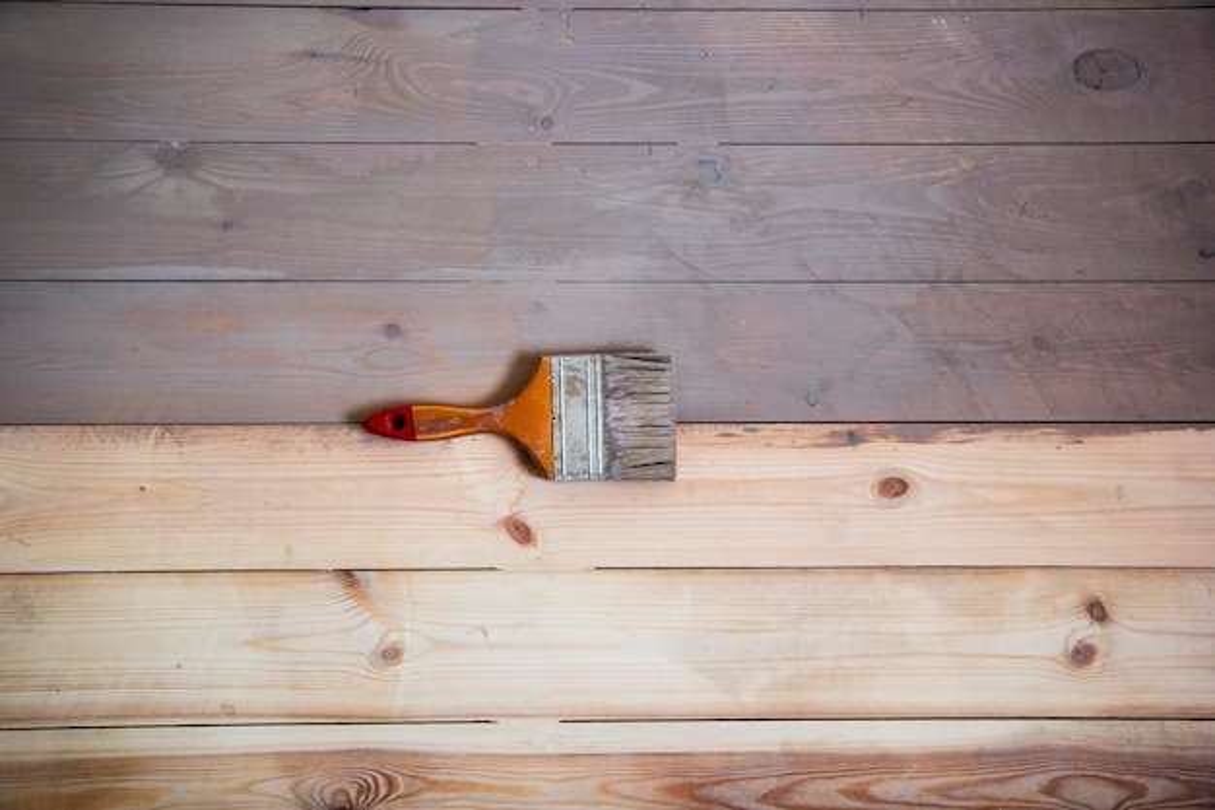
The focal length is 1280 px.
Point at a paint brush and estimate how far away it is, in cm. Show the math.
Pixel: (569, 416)
Edges: (363, 424), (674, 416)
Span in the image = √((674 − 363)² + (424 − 416)²) = 311 px
Actual span ≈ 24.1 cm
Depth = focal length × actual span ÷ span in the image = 1280 × 24.1 ÷ 311 = 99.2 cm
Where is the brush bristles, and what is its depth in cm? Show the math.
Pixel: (639, 416)
Edges: (637, 354), (641, 478)
Span in the image = √((641 − 637)² + (478 − 354)²) = 124 px
Actual span ≈ 9.6 cm
Depth = focal length × actual span ÷ span in the image = 1280 × 9.6 ÷ 124 = 99.1 cm
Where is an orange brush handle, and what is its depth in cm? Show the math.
Pixel: (482, 420)
Edges: (363, 424), (552, 416)
Span in the image = √((552 − 363)² + (424 − 416)²) = 189 px
Actual span ≈ 14.7 cm
Depth = focal length × actual span ÷ span in the image = 1280 × 14.7 ÷ 189 = 99.6 cm
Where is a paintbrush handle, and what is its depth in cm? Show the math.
Pixel: (435, 422)
Edges: (365, 424), (501, 420)
Span in the image = √((501 − 365)² + (424 − 420)²) = 136 px
Actual span ≈ 10.6 cm
Depth = focal length × actual span ÷ span in the image = 1280 × 10.6 ÷ 136 = 99.8 cm
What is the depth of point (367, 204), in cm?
104.3
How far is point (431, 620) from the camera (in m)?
1.022
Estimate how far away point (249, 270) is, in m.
1.036
